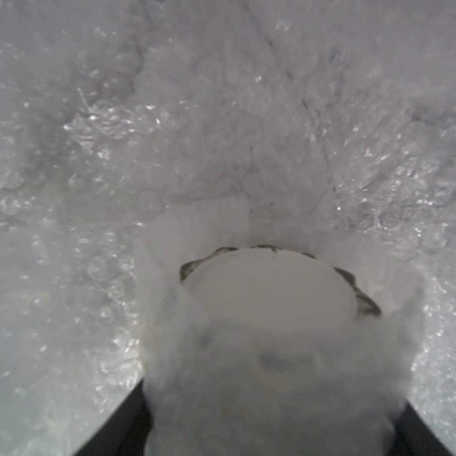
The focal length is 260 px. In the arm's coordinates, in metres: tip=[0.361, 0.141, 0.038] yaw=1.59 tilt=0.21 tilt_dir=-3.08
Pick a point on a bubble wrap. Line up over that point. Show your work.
Bubble wrap: pixel (424, 122)
Going straight down, the gripper lands at: (255, 314)
Error right in the picture ≈ 0.067 m
Error up in the picture ≈ 0.084 m
Picture right, in the arm's axes = (cos(yaw), sin(yaw)) = (cos(1.59), sin(1.59)) = (-0.019, 1.000)
Picture up, in the arm's axes = (-sin(yaw), cos(yaw)) = (-1.000, -0.019)
Move = error right * picture right + error up * picture up = 0.067 * (-0.019, 1.000) + 0.084 * (-1.000, -0.019) = (-0.085, 0.065) m
Goal = tip + move = (0.361, 0.141) + (-0.085, 0.065) = (0.276, 0.206) m
Length of the move = sqrt((-0.085)^2 + 0.065^2) = 0.107 m
Lined up to begin with (within 0.02 m)? 0.107 >= 0.02, so no
